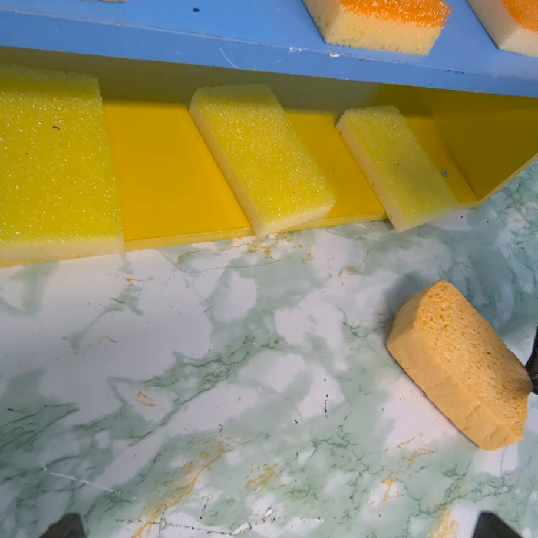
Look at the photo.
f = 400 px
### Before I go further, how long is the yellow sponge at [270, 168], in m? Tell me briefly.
It's 0.119 m long.

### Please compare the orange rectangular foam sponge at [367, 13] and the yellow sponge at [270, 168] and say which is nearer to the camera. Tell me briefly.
Should be the orange rectangular foam sponge.

